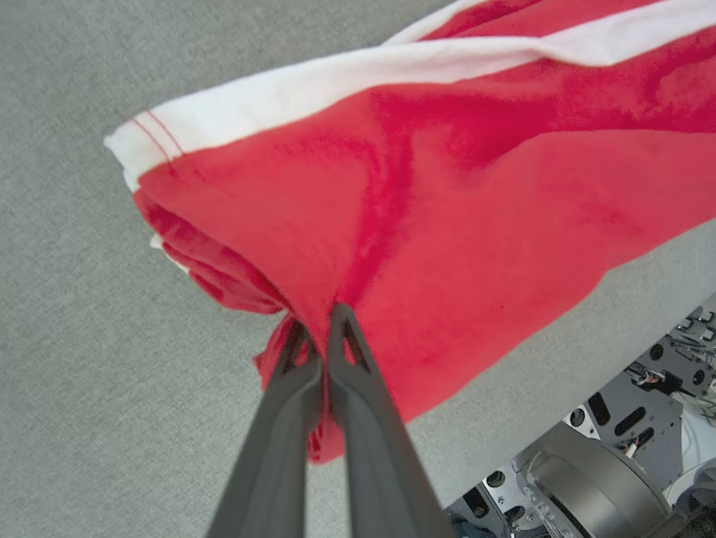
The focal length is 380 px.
Operator: Can you tell how far the point at 570,401 is from the camera? A rough figure will do.
Robot: 25 cm
Operator: What's the depth to the point at 19,67? A rough figure will do.
Robot: 14 cm
Operator: the depth at the point at 10,96? A rough figure will do.
Robot: 14 cm
Operator: Could you estimate how far the point at 107,291 is from the camera? A rough figure will do.
Robot: 16 cm
Operator: How far is the point at 564,44 from where the picture was taken? A rough figure will do.
Robot: 18 cm
